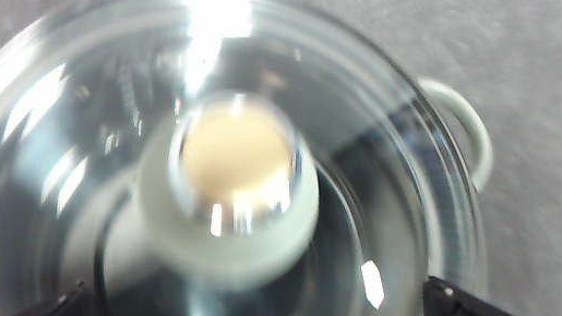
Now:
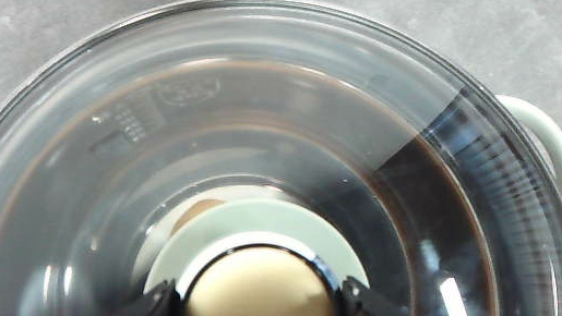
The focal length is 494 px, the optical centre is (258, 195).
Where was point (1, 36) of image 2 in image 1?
[3, 35]
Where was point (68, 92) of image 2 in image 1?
[88, 30]
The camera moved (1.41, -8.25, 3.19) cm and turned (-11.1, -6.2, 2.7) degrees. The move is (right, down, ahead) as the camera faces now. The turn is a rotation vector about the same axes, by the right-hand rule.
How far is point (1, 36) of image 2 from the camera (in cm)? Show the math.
Same point in image 1: (3, 35)
Lens distortion: small
With the camera's turn undone = (3, 35) rotated by (11.1, 6.2, -2.7) degrees = (40, -56)
Shift in y = -56 - 36 = -92 px
Pixels from centre = -56 - 195 = -251 px
Depth = (focal length * move down - pixels from centre * move ahead) / shift = (494 * (-8.25) - (-251) * 3.19) / (-92) = (-4075.5 - (-800.69)) / (-92) = -3274.81 / (-92) = 35.6 cm
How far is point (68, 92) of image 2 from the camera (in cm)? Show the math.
Same point in image 1: (88, 30)
Lens distortion: small
With the camera's turn undone = (88, 30) rotated by (11.1, 6.2, -2.7) degrees = (124, -70)
Shift in y = -70 - 92 = -162 px
Pixels from centre = -70 - 195 = -265 px
Depth = (focal length * move down - pixels from centre * move ahead) / shift = (494 * (-8.25) - (-265) * 3.19) / (-162) = (-4075.5 - (-845.35)) / (-162) = -3230.15 / (-162) = 19.9 cm
